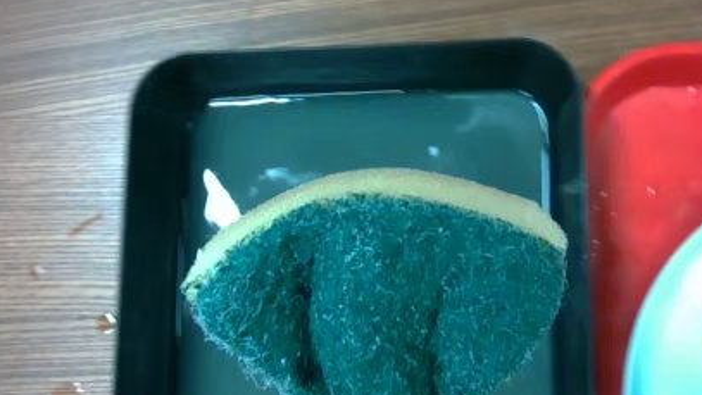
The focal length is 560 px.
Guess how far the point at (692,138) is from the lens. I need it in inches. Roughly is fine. I'd say 9 inches.
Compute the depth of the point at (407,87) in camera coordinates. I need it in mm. 258 millimetres from the camera.
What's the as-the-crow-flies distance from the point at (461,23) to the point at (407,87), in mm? Somewhere around 42 millimetres.
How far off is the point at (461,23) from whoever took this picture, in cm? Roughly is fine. Somewhere near 26 centimetres.
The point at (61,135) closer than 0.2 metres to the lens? No
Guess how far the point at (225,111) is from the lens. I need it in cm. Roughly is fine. Roughly 28 centimetres from the viewpoint.
